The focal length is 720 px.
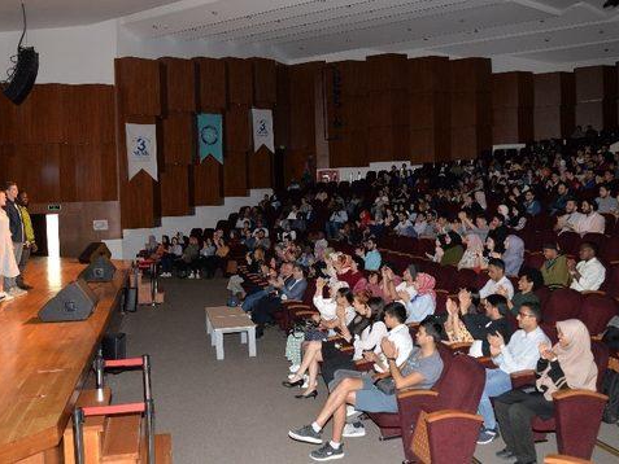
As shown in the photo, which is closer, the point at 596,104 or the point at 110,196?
the point at 110,196

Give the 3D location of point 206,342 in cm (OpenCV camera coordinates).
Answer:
(-115, 125, 808)

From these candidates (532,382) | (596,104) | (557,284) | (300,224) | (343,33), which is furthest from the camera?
(596,104)

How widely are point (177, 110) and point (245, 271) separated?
6650 millimetres

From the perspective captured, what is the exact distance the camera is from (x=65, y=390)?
4110mm

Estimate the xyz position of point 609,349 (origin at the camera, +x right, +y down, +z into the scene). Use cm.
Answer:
(203, 80, 488)

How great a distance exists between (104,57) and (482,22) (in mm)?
8210

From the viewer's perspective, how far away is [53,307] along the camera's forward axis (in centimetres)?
608

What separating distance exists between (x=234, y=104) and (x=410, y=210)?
694 centimetres

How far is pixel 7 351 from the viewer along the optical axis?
5.01 m

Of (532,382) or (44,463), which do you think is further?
(532,382)

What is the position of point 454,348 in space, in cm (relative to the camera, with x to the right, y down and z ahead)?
(109, 87, 537)

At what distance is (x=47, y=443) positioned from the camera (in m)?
3.45

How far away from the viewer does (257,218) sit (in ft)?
49.8

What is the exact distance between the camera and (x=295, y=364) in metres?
6.65

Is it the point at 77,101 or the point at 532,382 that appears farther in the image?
the point at 77,101

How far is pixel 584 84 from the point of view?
20177mm

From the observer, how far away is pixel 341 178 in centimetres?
1894

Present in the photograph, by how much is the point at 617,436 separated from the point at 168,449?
2888 millimetres

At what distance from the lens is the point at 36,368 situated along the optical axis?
4577mm

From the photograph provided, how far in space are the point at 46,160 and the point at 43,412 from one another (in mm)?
11699

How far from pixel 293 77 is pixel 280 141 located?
179 cm

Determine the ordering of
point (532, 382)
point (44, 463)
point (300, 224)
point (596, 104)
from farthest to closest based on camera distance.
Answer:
point (596, 104), point (300, 224), point (532, 382), point (44, 463)
